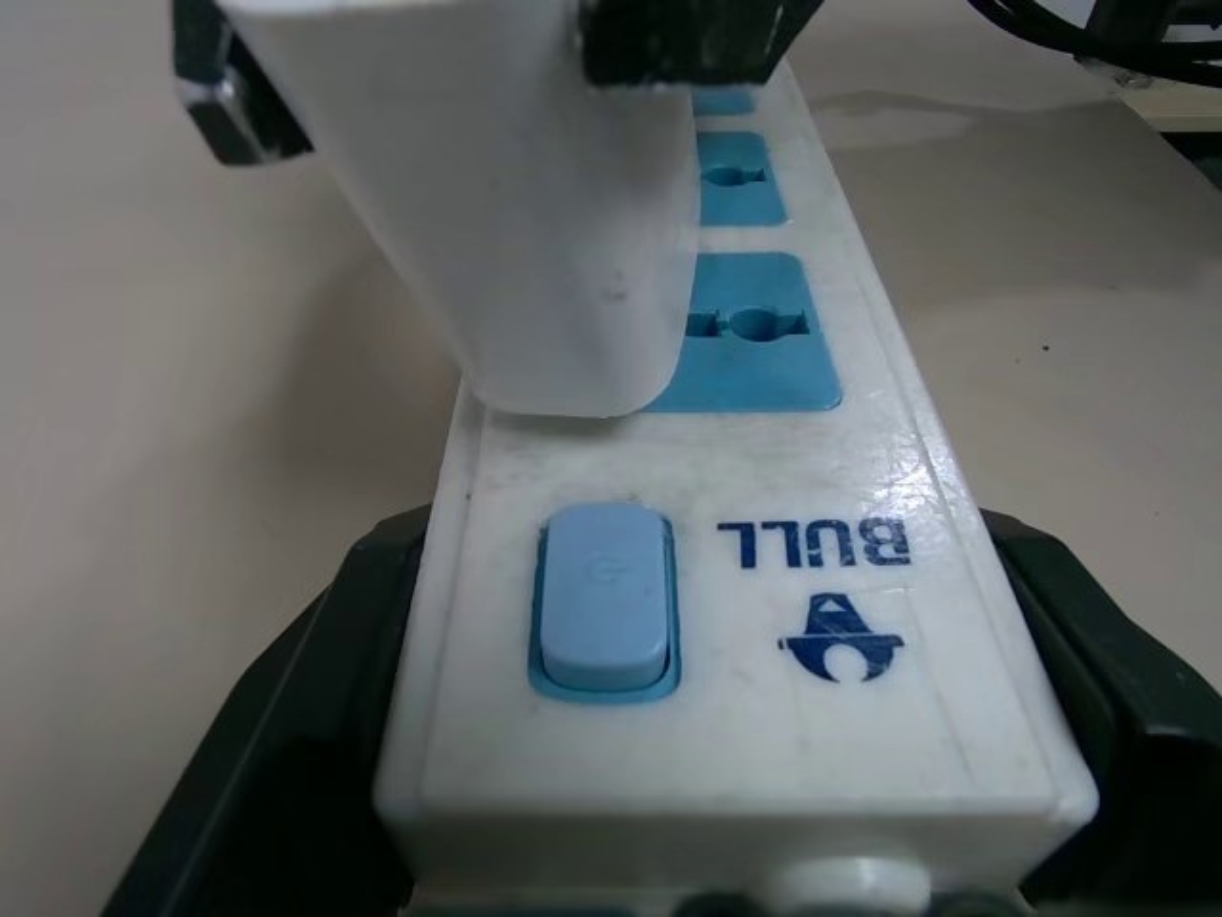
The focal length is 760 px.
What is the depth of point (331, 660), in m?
0.06
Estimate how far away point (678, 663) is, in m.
0.06
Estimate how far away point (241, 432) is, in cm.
12.7
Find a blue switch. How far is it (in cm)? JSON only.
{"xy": [604, 635], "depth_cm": 6.2}
